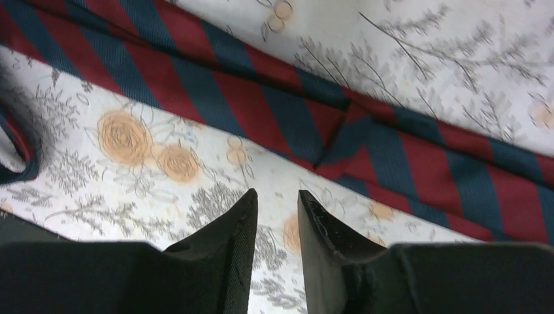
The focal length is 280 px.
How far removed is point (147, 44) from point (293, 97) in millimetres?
90

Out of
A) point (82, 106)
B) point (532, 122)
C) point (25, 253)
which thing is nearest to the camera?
point (25, 253)

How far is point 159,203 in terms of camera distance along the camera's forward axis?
21.1 centimetres

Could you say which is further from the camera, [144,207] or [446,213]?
[144,207]

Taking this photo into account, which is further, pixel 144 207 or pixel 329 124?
pixel 144 207

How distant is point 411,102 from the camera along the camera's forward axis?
0.160 m

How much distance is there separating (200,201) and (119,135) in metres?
0.072

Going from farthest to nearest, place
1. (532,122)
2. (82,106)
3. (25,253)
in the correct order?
(82,106) → (532,122) → (25,253)

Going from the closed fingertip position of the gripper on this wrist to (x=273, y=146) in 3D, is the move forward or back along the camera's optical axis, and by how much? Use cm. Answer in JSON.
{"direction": "forward", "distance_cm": 1.9}

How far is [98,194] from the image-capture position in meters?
0.215

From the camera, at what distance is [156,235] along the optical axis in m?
0.223

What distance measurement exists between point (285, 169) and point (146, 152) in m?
0.098

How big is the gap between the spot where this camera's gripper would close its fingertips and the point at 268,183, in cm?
4.3

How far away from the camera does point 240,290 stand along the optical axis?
0.083m

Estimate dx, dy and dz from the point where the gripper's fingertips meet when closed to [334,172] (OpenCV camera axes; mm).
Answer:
(33, -11, 15)

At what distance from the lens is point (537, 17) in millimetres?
138

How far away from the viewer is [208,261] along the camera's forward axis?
0.158 ft

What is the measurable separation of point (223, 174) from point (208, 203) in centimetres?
2.7

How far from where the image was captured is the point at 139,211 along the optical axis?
216mm

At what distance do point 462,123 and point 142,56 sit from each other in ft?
0.610

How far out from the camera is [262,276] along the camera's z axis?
225 mm

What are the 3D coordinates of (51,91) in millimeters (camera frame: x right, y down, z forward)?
(-153, -46, 187)

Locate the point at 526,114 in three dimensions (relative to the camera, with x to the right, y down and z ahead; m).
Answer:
(0.137, -0.025, 0.155)

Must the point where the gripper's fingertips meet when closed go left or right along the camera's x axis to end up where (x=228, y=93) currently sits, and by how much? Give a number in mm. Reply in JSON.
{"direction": "left", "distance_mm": 28}

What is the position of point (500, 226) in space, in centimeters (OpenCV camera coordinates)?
(13.8, 4.1, 17.4)

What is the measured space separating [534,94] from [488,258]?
0.171m
